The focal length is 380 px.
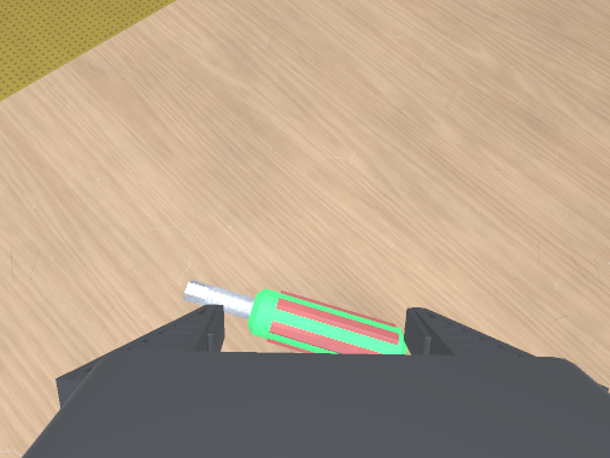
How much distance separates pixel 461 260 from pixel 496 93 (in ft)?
0.403

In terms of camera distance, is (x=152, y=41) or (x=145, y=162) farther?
(x=152, y=41)

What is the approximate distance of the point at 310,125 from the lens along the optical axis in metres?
0.229

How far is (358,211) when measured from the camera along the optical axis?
21.1 centimetres

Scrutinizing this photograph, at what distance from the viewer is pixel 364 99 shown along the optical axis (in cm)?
24.2

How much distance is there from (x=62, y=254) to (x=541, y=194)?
262mm

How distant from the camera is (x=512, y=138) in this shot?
243 millimetres

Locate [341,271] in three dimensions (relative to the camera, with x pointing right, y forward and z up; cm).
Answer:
(1.8, 19.7, -2.2)

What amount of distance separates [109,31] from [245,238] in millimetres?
1472

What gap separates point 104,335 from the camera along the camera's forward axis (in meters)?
0.171

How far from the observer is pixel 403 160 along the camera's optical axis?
0.227 m

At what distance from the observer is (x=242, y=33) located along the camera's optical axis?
0.252 metres

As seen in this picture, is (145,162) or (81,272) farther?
(145,162)

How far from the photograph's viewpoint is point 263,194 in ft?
0.683

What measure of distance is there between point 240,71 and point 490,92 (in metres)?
0.162

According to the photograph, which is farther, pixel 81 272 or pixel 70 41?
pixel 70 41

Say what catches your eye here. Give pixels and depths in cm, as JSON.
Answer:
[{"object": "screwdriver", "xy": [303, 322], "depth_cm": 16.3}]

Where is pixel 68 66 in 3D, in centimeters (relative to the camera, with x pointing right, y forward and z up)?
(-14.5, 22.6, 9.9)
